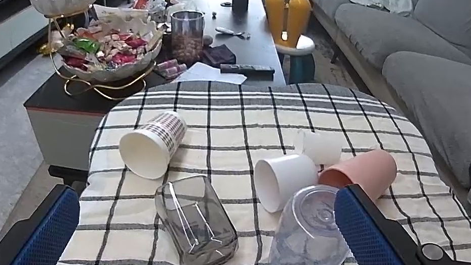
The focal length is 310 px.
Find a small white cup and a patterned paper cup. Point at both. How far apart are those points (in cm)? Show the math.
Small white cup: at (321, 147), depth ~ 42.7 cm
Patterned paper cup: at (152, 144), depth ~ 39.6 cm
Difference in the image plane ~ 23.8 cm
Depth difference = 42.7 - 39.6 = 3.1 cm
Total distance = sqrt(difference in the image plane**2 + depth difference**2) = sqrt(23.8**2 + 3.1**2) = 24.0 cm
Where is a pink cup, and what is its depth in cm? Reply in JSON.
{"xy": [361, 172], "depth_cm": 33.9}
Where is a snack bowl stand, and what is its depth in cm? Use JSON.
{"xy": [105, 54], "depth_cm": 77.4}
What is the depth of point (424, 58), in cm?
103.3
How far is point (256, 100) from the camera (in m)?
0.603
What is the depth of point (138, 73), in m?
0.757
